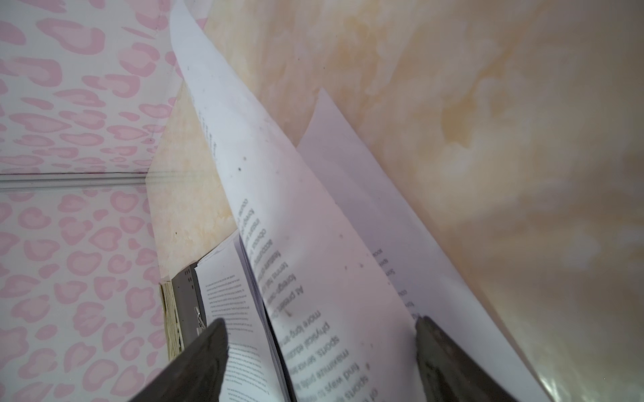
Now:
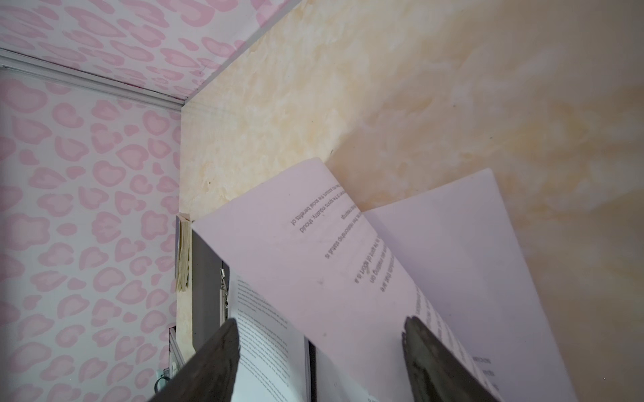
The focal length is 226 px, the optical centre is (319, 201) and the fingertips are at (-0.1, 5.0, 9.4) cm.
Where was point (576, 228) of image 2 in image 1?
[388, 100]
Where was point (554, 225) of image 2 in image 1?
[378, 107]
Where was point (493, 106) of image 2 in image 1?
[317, 46]
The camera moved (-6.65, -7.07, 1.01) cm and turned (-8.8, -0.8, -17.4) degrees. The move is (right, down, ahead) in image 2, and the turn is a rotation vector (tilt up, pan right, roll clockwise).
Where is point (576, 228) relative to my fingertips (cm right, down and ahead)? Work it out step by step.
In image 1: (388, 100)
Lens distortion: small
Without the rotation = (388, 100) rotated by (8.8, 0.8, 17.4) degrees = (432, 84)
Disparity in x = 432 - 576 = -144 px
Pixels from centre = 432 - 319 = 113 px
Depth = (focal length × move right - pixels from centre × move ahead) / disparity = (226 × (-6.65) - 113 × 1.01) / (-144) = (-1502.9 - 114.13) / (-144) = -1617.03 / (-144) = 11.2 cm
Right of the camera ≈ 12.8 cm
Down from the camera ≈ 1.2 cm
Offset = (right, down, depth) - fingertips = (12.8, 1.2, 11.2) - (-0.1, 5.0, 9.4) = (12.9, -3.8, 1.8) cm
Would closing now pinch that exact spot? no
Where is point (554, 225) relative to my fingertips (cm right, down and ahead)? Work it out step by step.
In image 1: (378, 107)
Lens distortion: small
Without the rotation = (378, 107) rotated by (8.8, 0.8, 17.4) degrees = (419, 88)
Disparity in y = 88 - 225 = -137 px
Pixels from centre = 88 - 201 = -113 px
Depth = (focal length × move down - pixels from centre × move ahead) / disparity = (226 × (-7.07) - (-113) × 1.01) / (-137) = (-1597.82 - (-114.13)) / (-137) = -1483.69 / (-137) = 10.8 cm
Right of the camera = (x - centre x) × depth / focal length = (554 - 319) × 10.8 / 226 = 11.2 cm
Down from the camera = (y - centre y) × depth / focal length = (225 - 201) × 10.8 / 226 = 1.1 cm
Offset = (right, down, depth) - fingertips = (11.2, 1.1, 10.8) - (-0.1, 5.0, 9.4) = (11.3, -3.9, 1.4) cm
Would closing now pinch that exact spot? no
